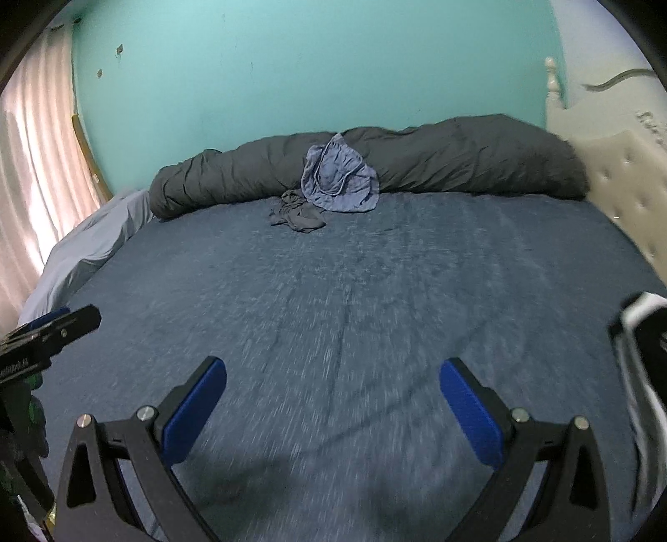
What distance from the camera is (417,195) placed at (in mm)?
709

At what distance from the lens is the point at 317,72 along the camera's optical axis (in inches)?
29.82

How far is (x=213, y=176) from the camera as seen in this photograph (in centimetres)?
82.4

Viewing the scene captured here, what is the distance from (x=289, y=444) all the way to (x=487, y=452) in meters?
0.272

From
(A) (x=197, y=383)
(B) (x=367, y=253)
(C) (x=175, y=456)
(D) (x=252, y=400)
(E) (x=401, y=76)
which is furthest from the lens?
(E) (x=401, y=76)

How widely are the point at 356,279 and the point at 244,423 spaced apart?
0.321m

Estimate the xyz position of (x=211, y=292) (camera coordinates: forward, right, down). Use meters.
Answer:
(0.522, -0.271, 0.014)

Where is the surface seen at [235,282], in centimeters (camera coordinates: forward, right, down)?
(53.2, -21.5, -0.6)

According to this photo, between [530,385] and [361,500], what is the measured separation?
26.7cm

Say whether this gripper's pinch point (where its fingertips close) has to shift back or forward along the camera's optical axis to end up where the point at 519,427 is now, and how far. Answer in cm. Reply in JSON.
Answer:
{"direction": "back", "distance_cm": 7.1}

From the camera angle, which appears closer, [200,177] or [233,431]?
[233,431]

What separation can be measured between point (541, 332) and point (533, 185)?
557 millimetres

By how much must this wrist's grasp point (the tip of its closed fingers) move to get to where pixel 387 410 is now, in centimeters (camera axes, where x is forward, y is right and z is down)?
(15.8, 6.7, 12.0)

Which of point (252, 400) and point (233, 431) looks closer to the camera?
point (233, 431)

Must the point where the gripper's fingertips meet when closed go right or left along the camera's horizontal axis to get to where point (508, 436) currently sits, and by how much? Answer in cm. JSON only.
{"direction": "right", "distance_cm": 5.6}

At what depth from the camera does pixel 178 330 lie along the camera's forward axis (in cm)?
44.6

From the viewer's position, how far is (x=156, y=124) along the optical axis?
0.944 m

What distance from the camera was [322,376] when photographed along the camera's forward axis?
34.1 cm

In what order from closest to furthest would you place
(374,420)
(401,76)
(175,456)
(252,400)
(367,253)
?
(175,456)
(374,420)
(252,400)
(367,253)
(401,76)

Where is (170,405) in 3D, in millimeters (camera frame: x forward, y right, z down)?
(72, -60, 44)

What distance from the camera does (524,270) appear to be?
16.50 inches

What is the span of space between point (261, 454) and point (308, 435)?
68mm

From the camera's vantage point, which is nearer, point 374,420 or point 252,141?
point 374,420

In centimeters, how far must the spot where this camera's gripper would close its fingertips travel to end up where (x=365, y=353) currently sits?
24.2

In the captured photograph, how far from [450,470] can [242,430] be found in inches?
10.56

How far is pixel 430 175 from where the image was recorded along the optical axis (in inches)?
26.38

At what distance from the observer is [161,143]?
3.362 feet
